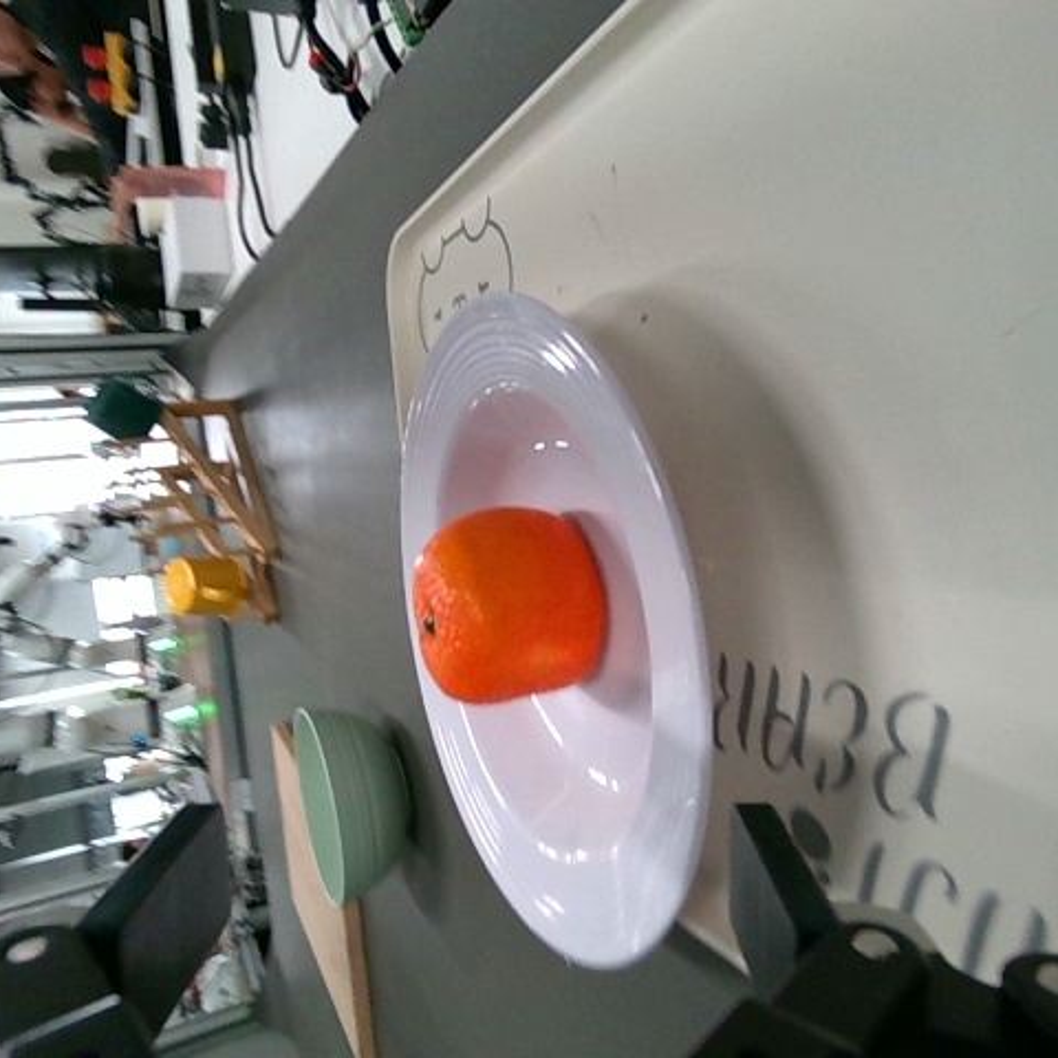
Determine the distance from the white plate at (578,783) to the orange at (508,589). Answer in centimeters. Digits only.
10.2
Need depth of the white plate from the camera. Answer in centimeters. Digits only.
33.2
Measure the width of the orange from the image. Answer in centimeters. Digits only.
6.3
